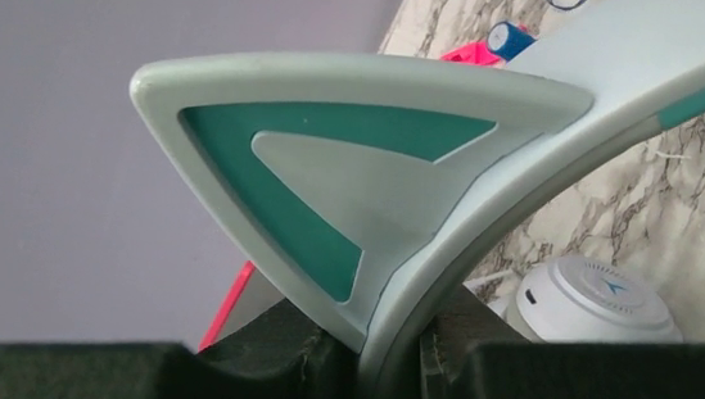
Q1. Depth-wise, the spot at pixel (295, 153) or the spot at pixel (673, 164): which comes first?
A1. The spot at pixel (295, 153).

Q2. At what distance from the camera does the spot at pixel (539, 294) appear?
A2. Roughly 31.8 centimetres.

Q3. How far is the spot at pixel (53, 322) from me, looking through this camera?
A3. Roughly 71.4 centimetres.

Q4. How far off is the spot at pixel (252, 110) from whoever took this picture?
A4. Roughly 7.0 centimetres.

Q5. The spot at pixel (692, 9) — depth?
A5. Roughly 6.5 centimetres.

